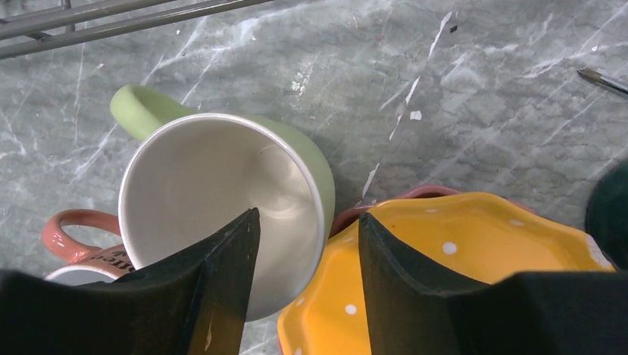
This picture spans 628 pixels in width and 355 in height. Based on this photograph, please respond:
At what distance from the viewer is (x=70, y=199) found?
0.25 meters

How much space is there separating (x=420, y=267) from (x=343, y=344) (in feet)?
0.49

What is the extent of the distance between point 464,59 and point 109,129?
24.3 cm

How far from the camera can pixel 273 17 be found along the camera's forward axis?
20.7 centimetres

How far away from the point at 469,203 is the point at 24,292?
16.9cm

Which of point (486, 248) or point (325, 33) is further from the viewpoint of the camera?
point (325, 33)

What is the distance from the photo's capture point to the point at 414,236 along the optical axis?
0.18 metres

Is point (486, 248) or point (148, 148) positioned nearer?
point (148, 148)

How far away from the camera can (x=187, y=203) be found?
158mm

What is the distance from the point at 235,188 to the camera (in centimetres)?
20.2

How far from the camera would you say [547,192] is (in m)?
0.20

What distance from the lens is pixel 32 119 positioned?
24.3cm

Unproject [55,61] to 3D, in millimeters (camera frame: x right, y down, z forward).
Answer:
(-183, -82, 233)

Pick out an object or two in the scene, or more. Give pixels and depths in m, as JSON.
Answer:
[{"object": "orange dotted plates", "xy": [478, 238], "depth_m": 0.177}, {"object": "mug", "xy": [220, 186], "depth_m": 0.186}]

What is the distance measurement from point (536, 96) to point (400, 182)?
3.74 inches

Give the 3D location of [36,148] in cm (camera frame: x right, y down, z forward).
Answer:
(-20.7, -2.1, 24.7)

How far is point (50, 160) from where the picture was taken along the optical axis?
0.25 meters
